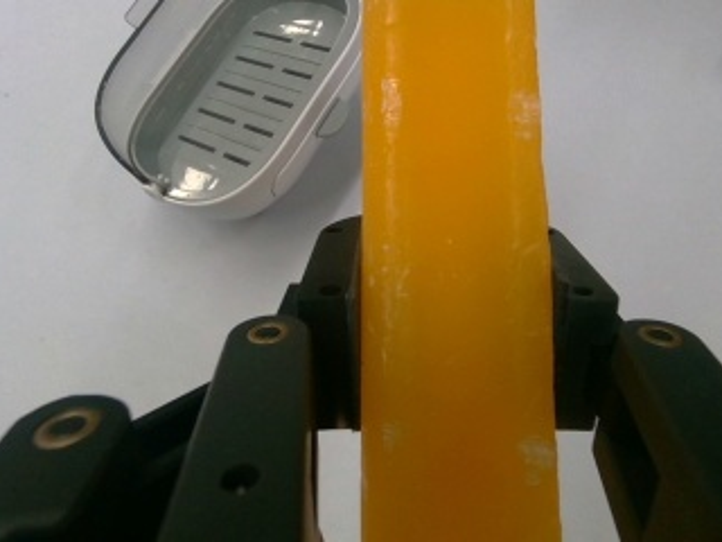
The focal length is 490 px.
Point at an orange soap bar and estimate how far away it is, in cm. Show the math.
Position in the image: (454, 249)
Endpoints: (363, 272), (550, 268)
Size in pixels = √((550 − 363)² + (272 − 268)²) = 187 px
True size ≈ 3.2 cm
Depth = focal length × true size ÷ size in pixels = 490 × 3.2 ÷ 187 = 8.4 cm
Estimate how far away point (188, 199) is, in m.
0.201
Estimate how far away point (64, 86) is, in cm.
27.0
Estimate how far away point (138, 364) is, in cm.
23.0
